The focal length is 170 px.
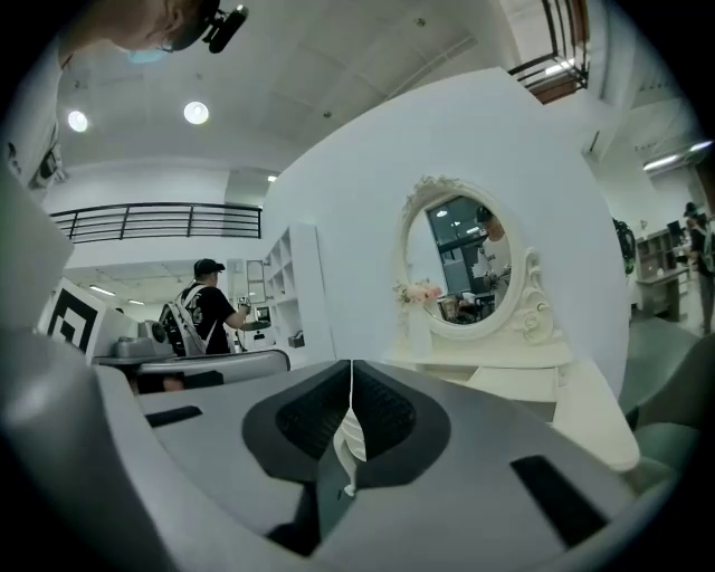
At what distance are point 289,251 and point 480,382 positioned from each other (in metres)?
1.591

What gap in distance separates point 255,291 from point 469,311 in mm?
2347

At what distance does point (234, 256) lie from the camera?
334.6 cm

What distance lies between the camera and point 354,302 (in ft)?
3.705

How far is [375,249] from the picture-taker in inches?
37.72

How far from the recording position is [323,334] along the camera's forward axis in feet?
4.487

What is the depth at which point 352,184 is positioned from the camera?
42.71 inches

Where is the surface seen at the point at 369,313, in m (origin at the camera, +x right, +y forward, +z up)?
(0.083, 1.029, -0.197)

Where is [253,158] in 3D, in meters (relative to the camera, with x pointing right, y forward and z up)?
(-2.996, 3.800, 3.605)

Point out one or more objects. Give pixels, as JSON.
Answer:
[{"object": "mirror", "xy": [475, 268]}]

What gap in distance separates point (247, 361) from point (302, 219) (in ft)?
6.104

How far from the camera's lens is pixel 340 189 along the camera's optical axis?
1.194m

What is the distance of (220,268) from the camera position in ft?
3.712

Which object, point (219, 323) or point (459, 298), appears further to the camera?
point (219, 323)

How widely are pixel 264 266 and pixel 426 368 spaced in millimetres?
2288

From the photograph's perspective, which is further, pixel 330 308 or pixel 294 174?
pixel 294 174

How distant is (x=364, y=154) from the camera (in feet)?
3.190
